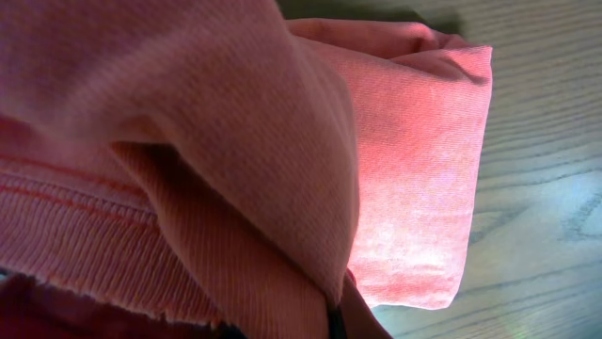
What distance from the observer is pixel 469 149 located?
16.1 centimetres

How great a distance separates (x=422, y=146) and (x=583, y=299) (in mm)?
220

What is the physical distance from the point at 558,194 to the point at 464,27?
13.5 centimetres

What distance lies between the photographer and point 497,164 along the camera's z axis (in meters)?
0.18

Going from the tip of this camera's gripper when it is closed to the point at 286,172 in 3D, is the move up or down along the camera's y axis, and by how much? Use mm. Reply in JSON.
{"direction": "up", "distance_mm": 33}

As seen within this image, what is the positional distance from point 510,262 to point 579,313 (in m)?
0.10

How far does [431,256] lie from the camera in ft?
0.60

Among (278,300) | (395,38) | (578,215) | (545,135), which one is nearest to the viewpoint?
(278,300)

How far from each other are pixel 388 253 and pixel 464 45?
116 millimetres

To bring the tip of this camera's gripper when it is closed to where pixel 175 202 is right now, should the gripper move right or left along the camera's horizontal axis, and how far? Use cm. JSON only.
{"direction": "left", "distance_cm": 3.0}

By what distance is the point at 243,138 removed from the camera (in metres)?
0.07

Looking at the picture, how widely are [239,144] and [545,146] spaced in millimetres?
203

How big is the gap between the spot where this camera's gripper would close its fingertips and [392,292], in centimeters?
11.6

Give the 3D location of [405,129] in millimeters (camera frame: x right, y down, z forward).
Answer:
(51, -20, 152)

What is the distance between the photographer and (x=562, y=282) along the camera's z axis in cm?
23.2

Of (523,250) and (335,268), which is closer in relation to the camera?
(335,268)

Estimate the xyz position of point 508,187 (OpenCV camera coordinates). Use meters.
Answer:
(0.131, 0.011, 0.193)

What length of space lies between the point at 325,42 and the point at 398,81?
0.126 ft

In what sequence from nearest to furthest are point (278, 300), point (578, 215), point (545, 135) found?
point (278, 300), point (545, 135), point (578, 215)

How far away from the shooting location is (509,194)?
0.641 ft

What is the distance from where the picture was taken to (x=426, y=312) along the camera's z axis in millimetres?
214

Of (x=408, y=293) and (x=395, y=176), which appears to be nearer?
(x=395, y=176)

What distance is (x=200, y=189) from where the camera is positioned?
77mm

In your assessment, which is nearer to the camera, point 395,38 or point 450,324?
point 395,38

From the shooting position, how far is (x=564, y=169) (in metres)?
0.20

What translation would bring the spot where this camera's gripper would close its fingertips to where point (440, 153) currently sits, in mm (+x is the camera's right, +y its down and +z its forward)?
(73, -43, 64)

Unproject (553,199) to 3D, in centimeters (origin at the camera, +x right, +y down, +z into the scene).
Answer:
(16.8, 1.9, 20.3)
